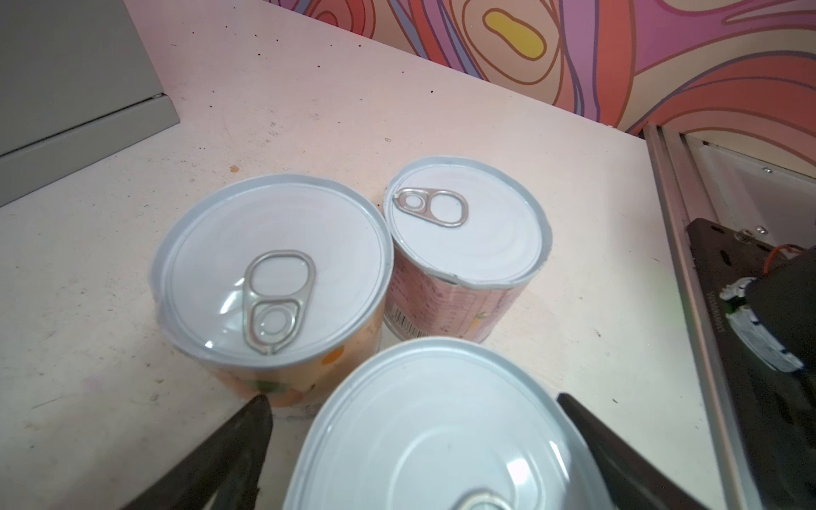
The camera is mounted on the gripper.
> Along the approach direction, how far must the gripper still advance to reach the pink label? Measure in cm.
3.2
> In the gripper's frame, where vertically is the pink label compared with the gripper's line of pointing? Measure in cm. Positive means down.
-1.7
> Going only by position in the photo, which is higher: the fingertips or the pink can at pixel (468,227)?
the pink can at pixel (468,227)
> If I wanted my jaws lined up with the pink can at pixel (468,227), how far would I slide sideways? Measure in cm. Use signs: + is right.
+2.6
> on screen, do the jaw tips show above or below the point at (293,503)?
above
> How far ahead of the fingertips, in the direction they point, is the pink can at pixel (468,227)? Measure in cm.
5.1
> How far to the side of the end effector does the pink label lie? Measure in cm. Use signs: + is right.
+1.0
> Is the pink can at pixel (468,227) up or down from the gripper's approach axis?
up
